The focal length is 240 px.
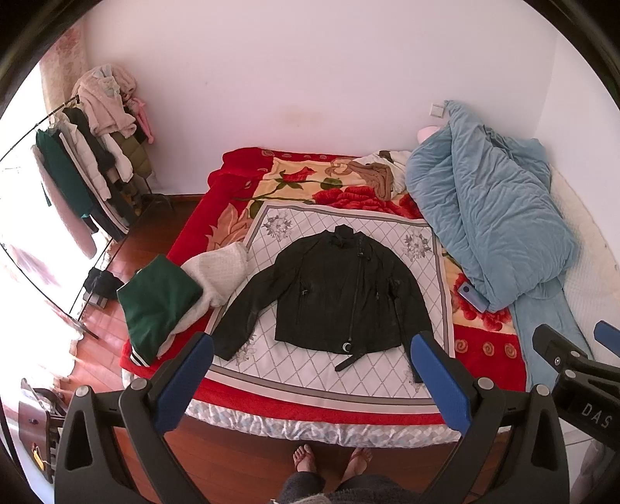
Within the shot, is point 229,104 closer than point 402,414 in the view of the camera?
No

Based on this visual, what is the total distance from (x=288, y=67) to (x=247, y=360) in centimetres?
149.8

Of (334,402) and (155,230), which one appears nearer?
(334,402)

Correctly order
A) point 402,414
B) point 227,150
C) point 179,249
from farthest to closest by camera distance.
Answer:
1. point 227,150
2. point 179,249
3. point 402,414

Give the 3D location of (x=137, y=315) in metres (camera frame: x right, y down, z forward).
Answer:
(-0.603, 0.193, 0.674)

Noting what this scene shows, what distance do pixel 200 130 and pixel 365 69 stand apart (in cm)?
123.6

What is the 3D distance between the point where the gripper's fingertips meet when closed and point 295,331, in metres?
0.635

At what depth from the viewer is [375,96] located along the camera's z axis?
3.679ft

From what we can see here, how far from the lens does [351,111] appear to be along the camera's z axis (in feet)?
4.033

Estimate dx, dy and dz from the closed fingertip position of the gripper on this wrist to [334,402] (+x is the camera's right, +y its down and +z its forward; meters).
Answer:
(0.078, 0.381, 0.484)

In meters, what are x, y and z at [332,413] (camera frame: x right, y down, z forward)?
(0.071, 0.453, 0.605)

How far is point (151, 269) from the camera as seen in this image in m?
0.773

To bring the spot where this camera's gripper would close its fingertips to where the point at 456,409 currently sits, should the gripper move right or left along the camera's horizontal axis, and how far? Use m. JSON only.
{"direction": "right", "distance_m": 0.054}

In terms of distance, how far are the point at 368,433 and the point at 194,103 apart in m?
2.072

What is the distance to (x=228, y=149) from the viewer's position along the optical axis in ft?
5.256

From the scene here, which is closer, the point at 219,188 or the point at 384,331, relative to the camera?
the point at 384,331

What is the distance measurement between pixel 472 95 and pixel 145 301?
193.0 cm

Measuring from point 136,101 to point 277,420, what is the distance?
226.7 centimetres

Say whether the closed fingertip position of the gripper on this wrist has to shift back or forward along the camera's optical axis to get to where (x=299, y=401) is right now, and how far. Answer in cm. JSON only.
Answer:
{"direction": "forward", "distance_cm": 48.9}

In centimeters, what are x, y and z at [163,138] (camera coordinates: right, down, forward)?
(-122.3, -103.5, 156.3)

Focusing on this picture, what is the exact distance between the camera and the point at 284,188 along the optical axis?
4.184 feet

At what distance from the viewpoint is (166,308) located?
2.317 feet

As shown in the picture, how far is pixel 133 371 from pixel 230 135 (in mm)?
1578

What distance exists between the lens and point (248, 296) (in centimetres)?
80.1

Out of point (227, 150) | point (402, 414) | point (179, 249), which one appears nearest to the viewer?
point (402, 414)

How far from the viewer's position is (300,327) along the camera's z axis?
29.16 inches

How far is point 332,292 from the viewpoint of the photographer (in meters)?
0.811
